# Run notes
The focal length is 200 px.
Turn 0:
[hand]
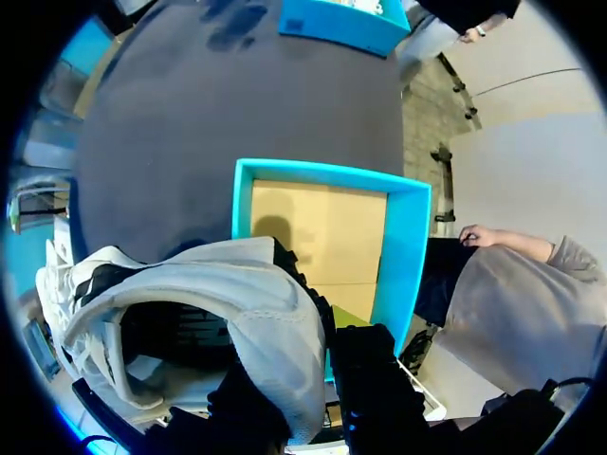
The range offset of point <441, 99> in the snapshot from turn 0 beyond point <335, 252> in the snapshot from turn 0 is 882 mm.
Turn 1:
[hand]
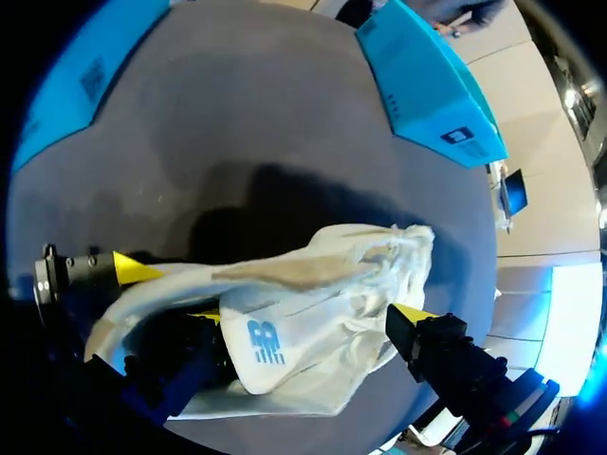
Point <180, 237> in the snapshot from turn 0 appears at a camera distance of 342 mm.
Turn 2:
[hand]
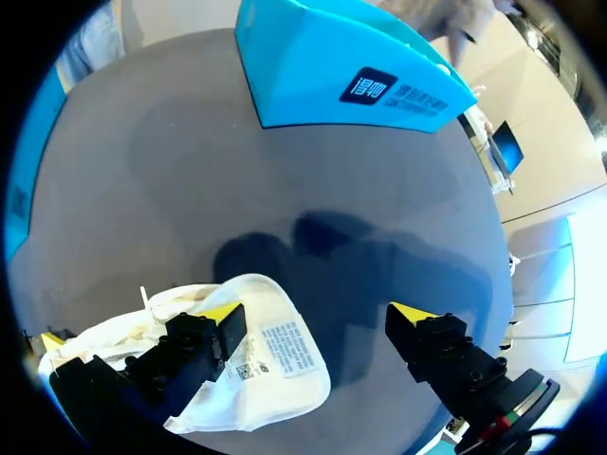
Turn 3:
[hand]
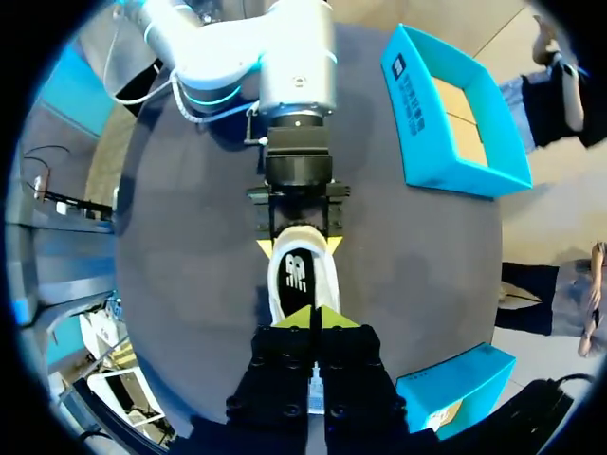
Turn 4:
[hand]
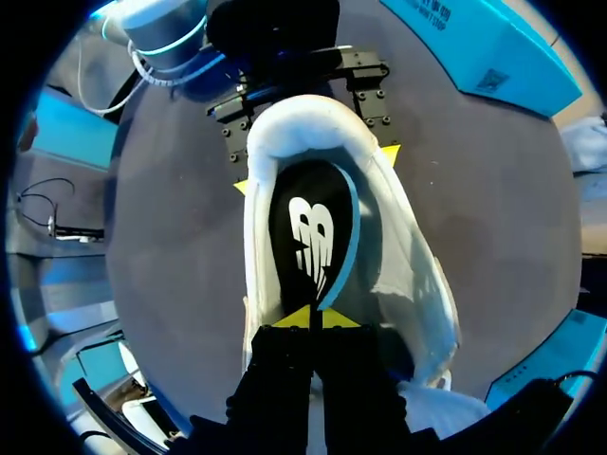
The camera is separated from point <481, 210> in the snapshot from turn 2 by 374 mm.
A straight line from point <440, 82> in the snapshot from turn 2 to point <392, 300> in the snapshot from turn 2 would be 288 mm long.
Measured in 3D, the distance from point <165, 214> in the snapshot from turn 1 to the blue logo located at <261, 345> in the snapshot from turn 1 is 131 mm.
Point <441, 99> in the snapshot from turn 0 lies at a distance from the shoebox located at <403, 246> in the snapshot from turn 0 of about 1898 mm.
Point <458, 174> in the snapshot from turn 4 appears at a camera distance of 158 mm.
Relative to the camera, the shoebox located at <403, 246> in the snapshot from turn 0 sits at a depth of 357 mm.
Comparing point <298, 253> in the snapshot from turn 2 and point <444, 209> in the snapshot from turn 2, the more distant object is point <444, 209> in the snapshot from turn 2.
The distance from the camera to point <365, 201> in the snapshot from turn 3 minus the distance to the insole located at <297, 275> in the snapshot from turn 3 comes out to 57 mm.
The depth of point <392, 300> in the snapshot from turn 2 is 210 mm.
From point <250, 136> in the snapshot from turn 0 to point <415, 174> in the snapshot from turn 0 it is 1323 mm.
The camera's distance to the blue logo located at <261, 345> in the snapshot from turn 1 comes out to 79 mm.
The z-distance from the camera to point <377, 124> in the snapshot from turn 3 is 345 mm.
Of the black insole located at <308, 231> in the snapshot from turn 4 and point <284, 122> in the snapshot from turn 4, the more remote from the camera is the black insole located at <308, 231> in the snapshot from turn 4.
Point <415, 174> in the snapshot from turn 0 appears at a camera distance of 1315 mm.
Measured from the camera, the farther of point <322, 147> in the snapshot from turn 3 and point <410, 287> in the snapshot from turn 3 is point <410, 287> in the snapshot from turn 3.
